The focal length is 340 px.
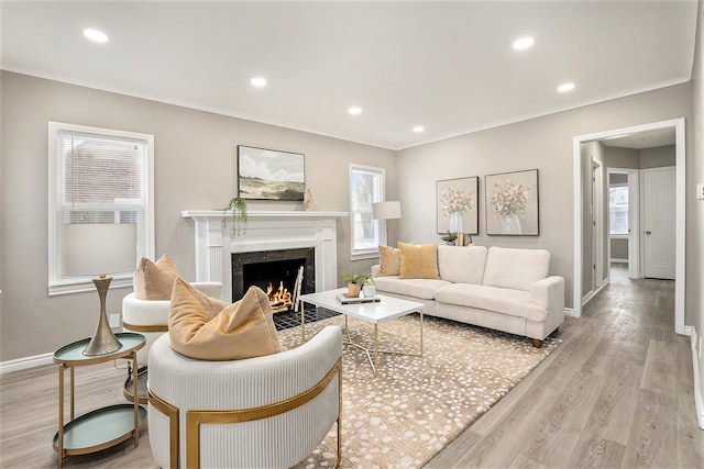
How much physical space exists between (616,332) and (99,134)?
561 cm

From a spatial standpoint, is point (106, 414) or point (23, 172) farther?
point (23, 172)

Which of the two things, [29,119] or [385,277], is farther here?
[385,277]

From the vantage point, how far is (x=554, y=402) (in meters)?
2.24

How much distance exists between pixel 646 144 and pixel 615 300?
318cm

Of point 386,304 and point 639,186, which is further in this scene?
point 639,186

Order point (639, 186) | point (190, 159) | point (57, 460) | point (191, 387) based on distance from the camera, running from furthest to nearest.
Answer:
1. point (639, 186)
2. point (190, 159)
3. point (57, 460)
4. point (191, 387)

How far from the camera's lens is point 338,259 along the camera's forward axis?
527 cm

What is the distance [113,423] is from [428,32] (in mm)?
3254

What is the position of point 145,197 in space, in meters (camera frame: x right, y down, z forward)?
(-2.13, -0.39, 3.46)

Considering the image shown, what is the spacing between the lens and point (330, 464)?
5.55 feet

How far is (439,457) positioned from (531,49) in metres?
2.98

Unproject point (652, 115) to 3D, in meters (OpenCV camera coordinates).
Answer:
(3.12, -1.23, 3.47)

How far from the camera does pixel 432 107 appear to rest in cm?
404

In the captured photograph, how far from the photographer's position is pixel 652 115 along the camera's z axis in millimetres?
3475

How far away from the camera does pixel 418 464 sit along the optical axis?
168 centimetres

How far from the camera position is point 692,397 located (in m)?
2.25

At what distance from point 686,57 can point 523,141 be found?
5.71 feet

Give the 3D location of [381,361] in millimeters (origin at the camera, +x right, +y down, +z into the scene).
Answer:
(254, 1110, 2918)

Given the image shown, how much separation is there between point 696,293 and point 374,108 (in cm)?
362

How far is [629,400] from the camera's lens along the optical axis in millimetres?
2248

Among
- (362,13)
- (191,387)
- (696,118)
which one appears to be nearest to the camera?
(191,387)

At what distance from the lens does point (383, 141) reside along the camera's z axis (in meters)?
5.67
